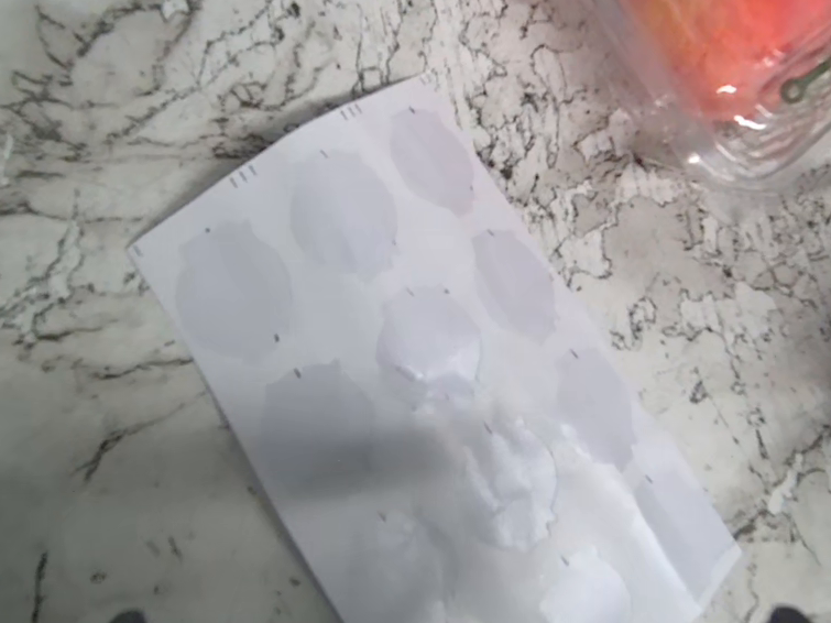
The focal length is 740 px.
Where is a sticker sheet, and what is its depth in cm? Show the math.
Location: (510, 534)
Opposite edges: (295, 542), (608, 353)
Span in pixels = √((608 - 295)² + (542 - 353)²) = 366 px
Actual span ≈ 7.1 cm
Distance = focal length × actual span / span in pixels = 740 × 7.1 / 366 = 14.4 cm
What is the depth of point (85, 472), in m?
0.12
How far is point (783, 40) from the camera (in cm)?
14.3
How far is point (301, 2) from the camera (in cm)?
15.5
